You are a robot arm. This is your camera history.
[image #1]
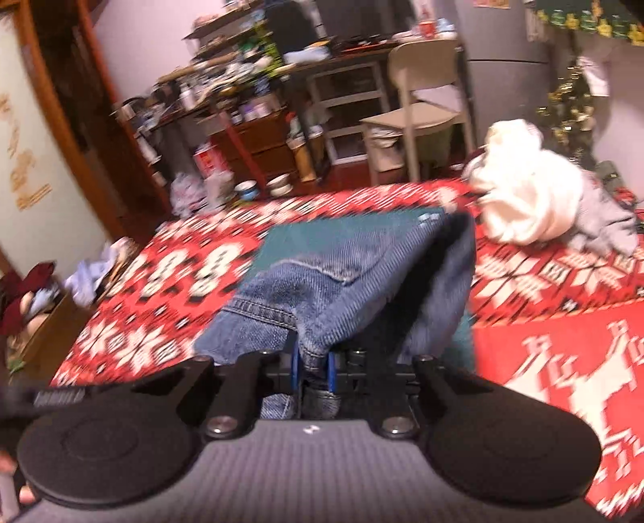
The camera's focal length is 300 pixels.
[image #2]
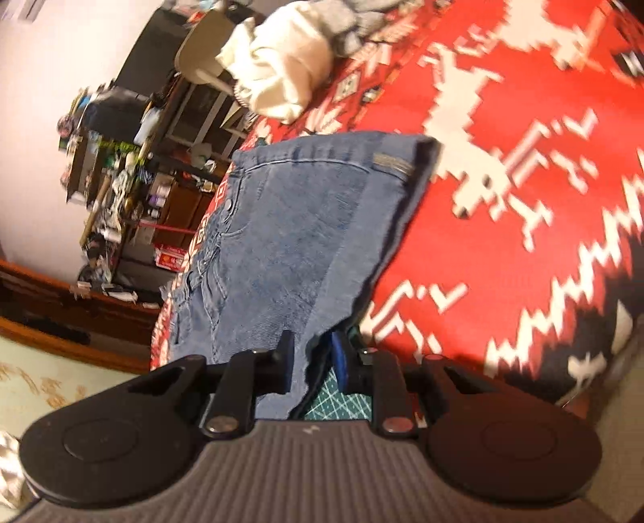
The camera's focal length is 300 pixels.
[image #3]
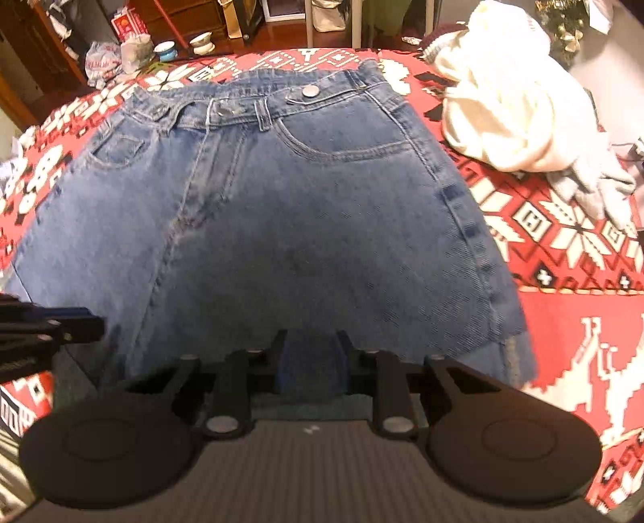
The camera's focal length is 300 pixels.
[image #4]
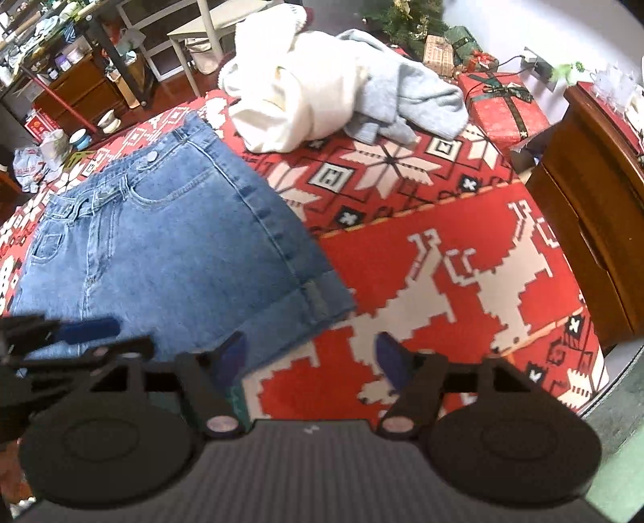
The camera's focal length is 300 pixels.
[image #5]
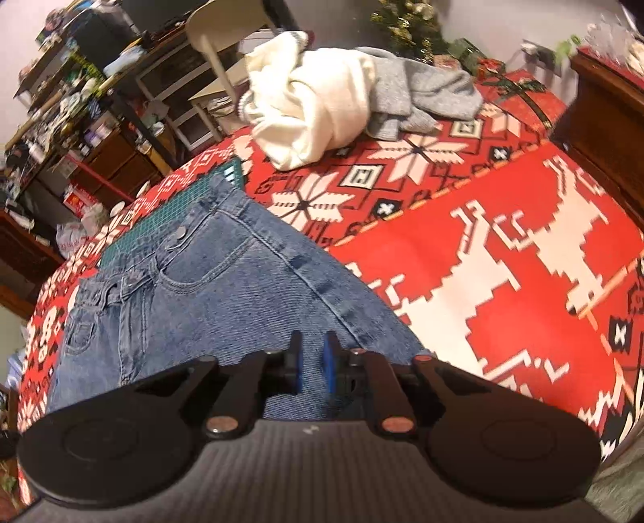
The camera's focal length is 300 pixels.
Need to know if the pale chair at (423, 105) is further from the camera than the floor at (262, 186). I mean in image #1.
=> No
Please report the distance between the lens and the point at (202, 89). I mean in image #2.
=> Its depth is about 61 inches.
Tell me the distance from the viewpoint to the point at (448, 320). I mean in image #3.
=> I'd say 7 inches.
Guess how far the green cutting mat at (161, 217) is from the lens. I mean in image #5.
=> The camera is 16 inches from the green cutting mat at (161, 217).
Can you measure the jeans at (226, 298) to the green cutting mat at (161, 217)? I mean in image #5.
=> Close to 9 inches.
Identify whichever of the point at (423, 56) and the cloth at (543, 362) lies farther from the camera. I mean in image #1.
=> It's the point at (423, 56).
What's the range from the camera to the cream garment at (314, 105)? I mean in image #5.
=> That's 10 inches.
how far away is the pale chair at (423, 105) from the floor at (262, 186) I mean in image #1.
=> About 44 inches, straight-line.
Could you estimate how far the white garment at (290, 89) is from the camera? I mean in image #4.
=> 9 inches, roughly.
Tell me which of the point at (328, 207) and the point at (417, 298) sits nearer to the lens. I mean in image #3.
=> The point at (417, 298) is the nearer one.
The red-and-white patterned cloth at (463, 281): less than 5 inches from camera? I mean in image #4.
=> No
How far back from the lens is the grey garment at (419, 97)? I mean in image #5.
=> About 11 inches.
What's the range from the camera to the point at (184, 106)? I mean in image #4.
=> About 15 inches.
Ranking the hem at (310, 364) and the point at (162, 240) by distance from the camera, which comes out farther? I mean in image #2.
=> The point at (162, 240).
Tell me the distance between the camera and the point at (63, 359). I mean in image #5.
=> About 12 inches from the camera.
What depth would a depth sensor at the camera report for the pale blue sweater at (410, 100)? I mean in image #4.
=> I'd estimate 11 inches.
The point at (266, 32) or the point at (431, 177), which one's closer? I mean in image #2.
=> The point at (431, 177) sits closer.
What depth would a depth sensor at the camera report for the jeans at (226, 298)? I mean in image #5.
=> 10 inches.
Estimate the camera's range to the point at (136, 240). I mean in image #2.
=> It's 73 inches away.
